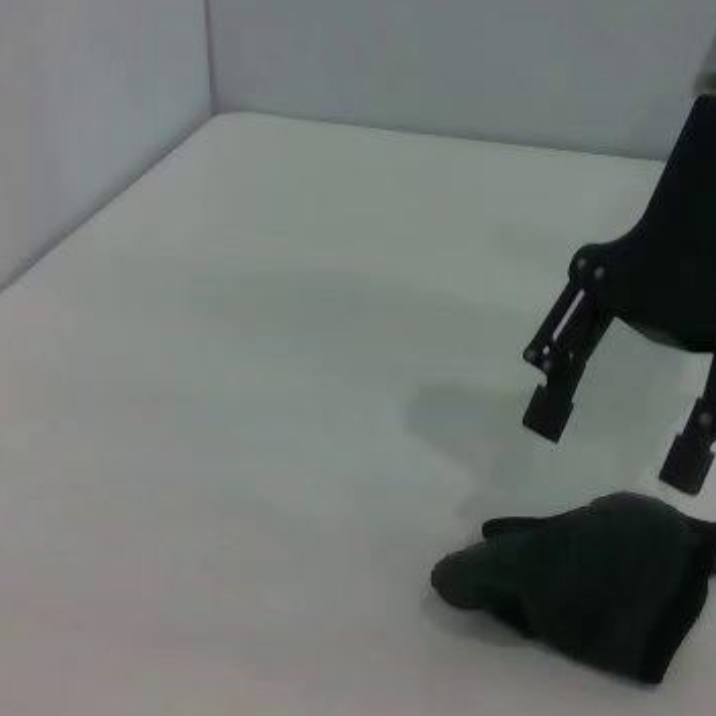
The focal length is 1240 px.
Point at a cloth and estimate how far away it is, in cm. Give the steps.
Position in the image: (603, 580)
Edge pixels: (609, 672), (632, 494)
Size in the image = √((632 - 609)² + (672 - 494)²) = 179 px
Real size ≈ 7.8 cm
Depth = focal length · real size / size in the image = 1240 · 7.8 / 179 = 54.0 cm
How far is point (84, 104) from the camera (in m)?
0.798
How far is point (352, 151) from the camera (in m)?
0.944
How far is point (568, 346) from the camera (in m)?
0.505
